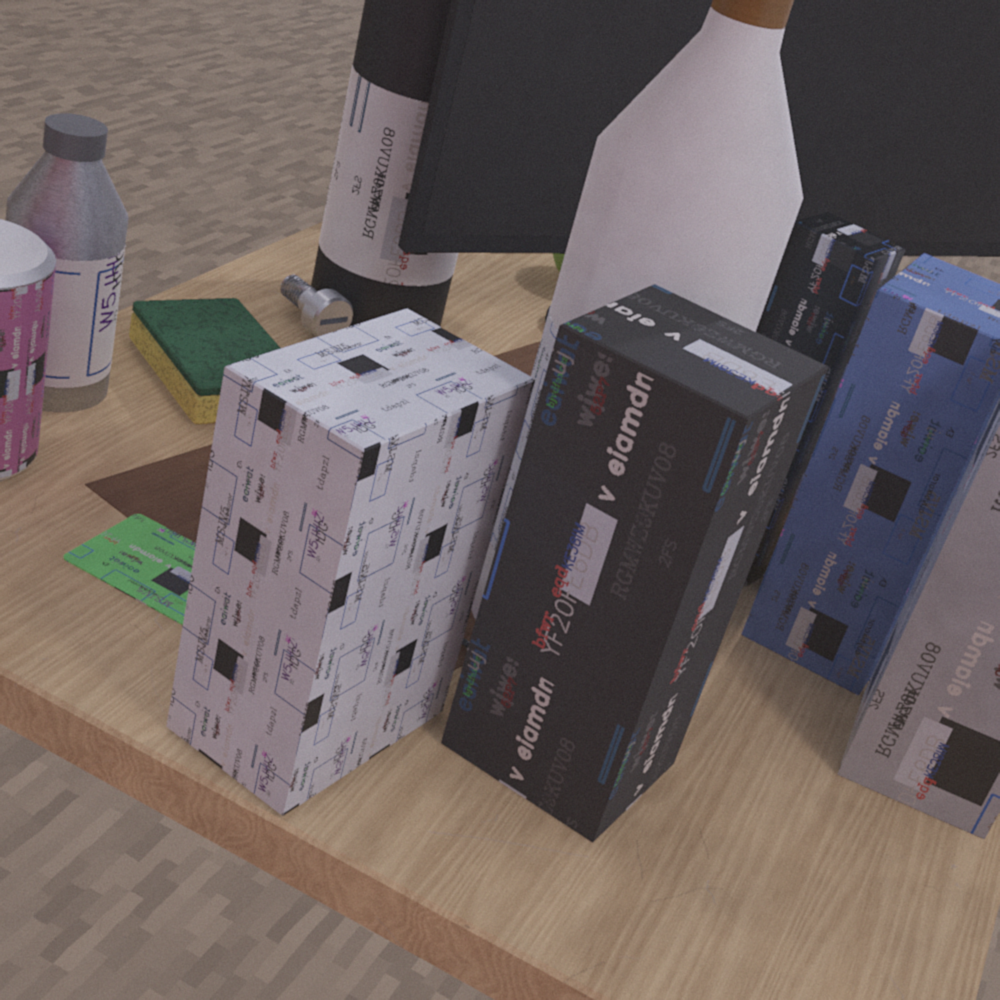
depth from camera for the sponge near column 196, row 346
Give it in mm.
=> In camera coordinates, the sponge near column 196, row 346 has a depth of 838 millimeters.
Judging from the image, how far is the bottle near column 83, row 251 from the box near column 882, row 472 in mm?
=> The distance of the bottle near column 83, row 251 from the box near column 882, row 472 is about 400 millimeters.
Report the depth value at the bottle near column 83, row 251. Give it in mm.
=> Seen from the camera, the bottle near column 83, row 251 lies at a depth of 750 millimeters.
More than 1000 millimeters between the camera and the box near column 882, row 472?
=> no
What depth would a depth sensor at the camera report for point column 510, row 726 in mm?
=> From where the picture was taken, point column 510, row 726 is about 616 millimeters away.
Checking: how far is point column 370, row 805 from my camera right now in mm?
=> Point column 370, row 805 appears at a camera distance of 601 millimeters.
